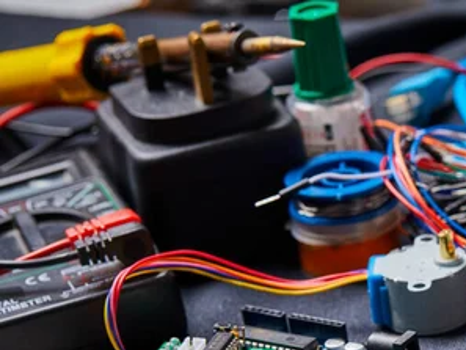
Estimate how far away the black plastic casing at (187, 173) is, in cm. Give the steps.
Edges: (99, 156), (305, 156)
True size: about 7.2 cm
Size in the image = 305 - 99 = 206 px
Focal length: about 1910 px
Distance = focal length * true size / size in the image = 1910 * 7.2 / 206 = 66.8 cm
